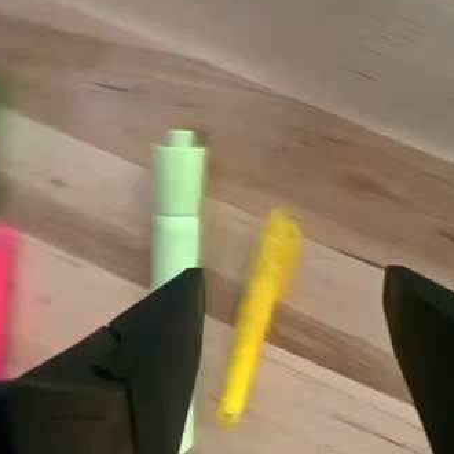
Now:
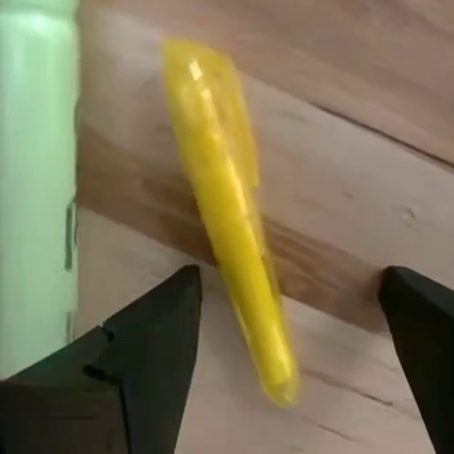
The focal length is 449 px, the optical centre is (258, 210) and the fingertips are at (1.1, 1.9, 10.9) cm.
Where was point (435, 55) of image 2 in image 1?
[413, 221]
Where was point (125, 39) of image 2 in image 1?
[226, 216]
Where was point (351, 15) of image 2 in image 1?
[357, 200]
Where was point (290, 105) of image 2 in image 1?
[324, 251]
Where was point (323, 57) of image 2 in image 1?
[342, 223]
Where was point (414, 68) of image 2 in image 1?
[400, 228]
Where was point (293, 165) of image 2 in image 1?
[327, 287]
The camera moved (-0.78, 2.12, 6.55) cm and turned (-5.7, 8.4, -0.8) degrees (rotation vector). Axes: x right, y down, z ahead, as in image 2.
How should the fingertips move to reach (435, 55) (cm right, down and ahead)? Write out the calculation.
In image 1: (413, 221)
Lens distortion: small
Without the rotation = (413, 221) rotated by (5.7, -8.4, 0.8) degrees = (343, 178)
Shift in y = 178 - 55 = 123 px
Pixels from centre = 178 - 210 = -32 px
Depth = (focal length * move down - pixels from centre * move ahead) / shift = (449 * 2.12 - (-32) * 6.55) / 123 = (951.88 - (-209.6)) / 123 = 1161.48 / 123 = 9.4 cm
Right of the camera = (x - centre x) * depth / focal length = (435 - 258) * 9.4 / 449 = 3.7 cm
Down from the camera = (y - centre y) * depth / focal length = (55 - 210) * 9.4 / 449 = -3.2 cm
Offset = (right, down, depth) - fingertips = (3.7, -3.2, 9.4) - (1.1, 1.9, 10.9) = (2.6, -5.1, -1.5) cm
Would the fingertips close on that exact spot? no
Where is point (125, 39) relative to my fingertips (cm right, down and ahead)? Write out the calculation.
In image 1: (226, 216)
Lens distortion: small
Without the rotation = (226, 216) rotated by (5.7, -8.4, 0.8) degrees = (159, 170)
Shift in y = 170 - 39 = 131 px
Pixels from centre = 170 - 210 = -40 px
Depth = (focal length * move down - pixels from centre * move ahead) / shift = (449 * 2.12 - (-40) * 6.55) / 131 = (951.88 - (-262)) / 131 = 1213.88 / 131 = 9.3 cm
Right of the camera = (x - centre x) * depth / focal length = (125 - 258) * 9.3 / 449 = -2.8 cm
Down from the camera = (y - centre y) * depth / focal length = (39 - 210) * 9.3 / 449 = -3.5 cm
Offset = (right, down, depth) - fingertips = (-2.8, -3.5, 9.3) - (1.1, 1.9, 10.9) = (-3.9, -5.4, -1.6) cm
Would the fingertips close on that exact spot? no
